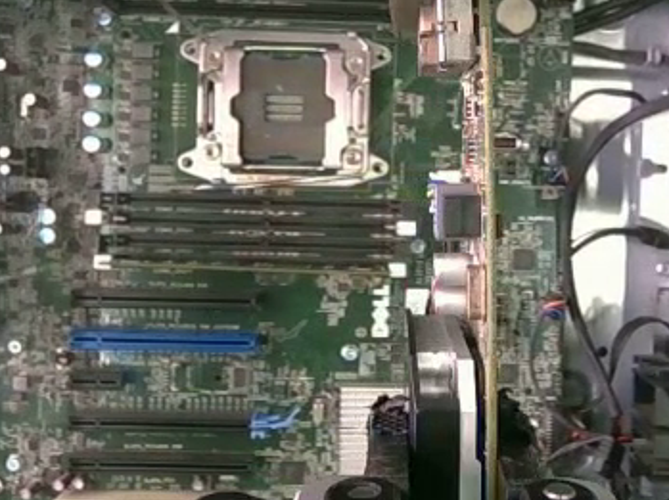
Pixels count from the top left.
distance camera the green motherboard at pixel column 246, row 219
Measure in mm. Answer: 379 millimeters
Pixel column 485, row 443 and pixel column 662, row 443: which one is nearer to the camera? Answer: pixel column 485, row 443
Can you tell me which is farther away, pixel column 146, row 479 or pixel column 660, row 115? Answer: pixel column 146, row 479
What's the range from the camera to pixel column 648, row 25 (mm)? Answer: 380 millimeters
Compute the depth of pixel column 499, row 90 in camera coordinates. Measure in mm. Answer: 369 millimeters
